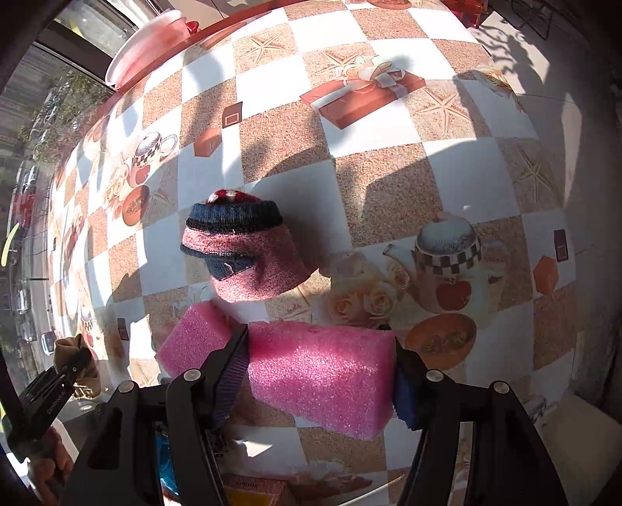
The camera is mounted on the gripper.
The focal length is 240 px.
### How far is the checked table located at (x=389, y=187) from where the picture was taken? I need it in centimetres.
14.6

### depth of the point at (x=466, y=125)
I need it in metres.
0.132

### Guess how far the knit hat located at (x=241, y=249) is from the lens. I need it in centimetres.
11.6

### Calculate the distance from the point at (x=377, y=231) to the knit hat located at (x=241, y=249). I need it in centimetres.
8.4

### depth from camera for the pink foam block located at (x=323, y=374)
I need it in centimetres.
8.5

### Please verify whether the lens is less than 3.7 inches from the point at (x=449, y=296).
No.

